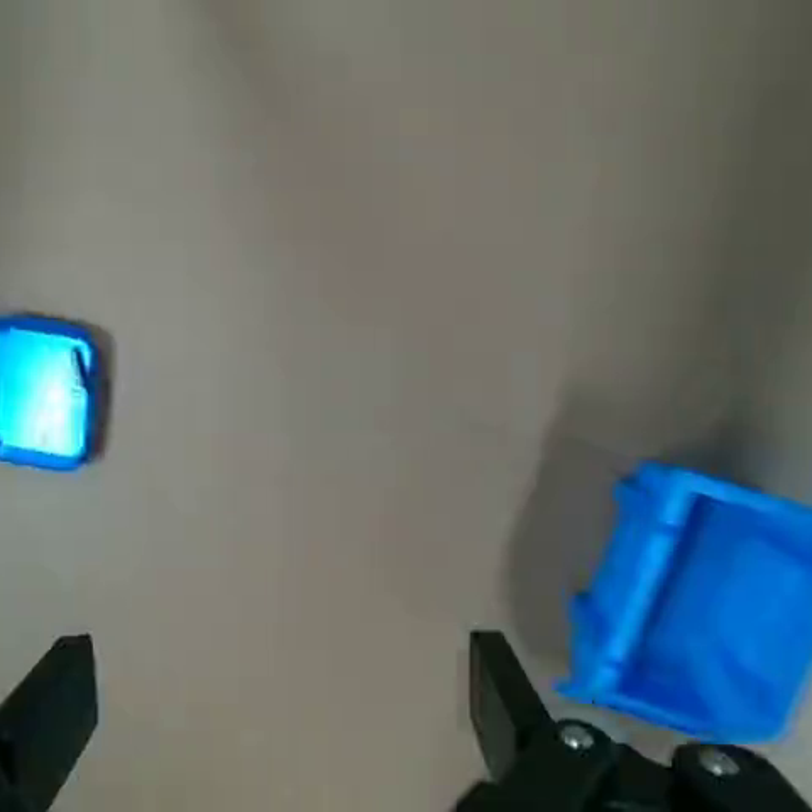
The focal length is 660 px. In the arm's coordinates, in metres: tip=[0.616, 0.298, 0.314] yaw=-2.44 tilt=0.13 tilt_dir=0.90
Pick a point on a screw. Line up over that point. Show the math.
Screw: pixel (714, 760)
Where the gripper would land: (370, 423)
Offset right in the picture ≈ 0.070 m
Offset up in the picture ≈ 0.014 m (measured parallel to the ground, though from here the point appears below the landing spot)
Picture right, in the arm's axes = (cos(yaw), sin(yaw)) = (cos(-2.44), sin(-2.44)) = (-0.764, -0.645)
Picture up, in the arm's axes = (-sin(yaw), cos(yaw)) = (0.645, -0.764)
Move = offset right × picture right + offset up × picture up = 0.070 × (-0.764, -0.645) + 0.014 × (0.645, -0.764) = (-0.044, -0.056) m
Target = tip + move = (0.616, 0.298) + (-0.044, -0.056) = (0.572, 0.242) m
Length of the move = √((-0.044)² + (-0.056)²) = 0.071 m
Lined up already (within 0.02 m)? 0.071 ≥ 0.02, so no
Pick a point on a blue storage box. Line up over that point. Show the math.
Blue storage box: pixel (711, 608)
Where the gripper would land: (370, 423)
Offset right in the picture ≈ 0.233 m
Offset up in the picture ≈ -0.126 m
Picture right, in the arm's axes = (cos(yaw), sin(yaw)) = (cos(-2.44), sin(-2.44)) = (-0.764, -0.645)
Picture up, in the arm's axes = (-sin(yaw), cos(yaw)) = (0.645, -0.764)
Move = offset right × picture right + offset up × picture up = 0.233 × (-0.764, -0.645) + (-0.126) × (0.645, -0.764) = (-0.259, -0.054) m
Target = tip + move = (0.616, 0.298) + (-0.259, -0.054) = (0.357, 0.244) m
Length of the move = √((-0.259)² + (-0.054)²) = 0.265 m
Lined up already (within 0.02 m)? 0.265 ≥ 0.02, so no
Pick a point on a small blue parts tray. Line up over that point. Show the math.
Small blue parts tray: pixel (41, 373)
Where the gripper would land: (370, 423)
Offset right in the picture ≈ -0.239 m
Offset up in the picture ≈ 0.037 m
Picture right, in the arm's axes = (cos(yaw), sin(yaw)) = (cos(-2.44), sin(-2.44)) = (-0.764, -0.645)
Picture up, in the arm's axes = (-sin(yaw), cos(yaw)) = (0.645, -0.764)
Move = offset right × picture right + offset up × picture up = -0.239 × (-0.764, -0.645) + 0.037 × (0.645, -0.764) = (0.206, 0.126) m
Target = tip + move = (0.616, 0.298) + (0.206, 0.126) = (0.822, 0.424) m
Length of the move = √(0.206² + 0.126²) = 0.241 m
Lined up already (within 0.02 m)? 0.241 ≥ 0.02, so no
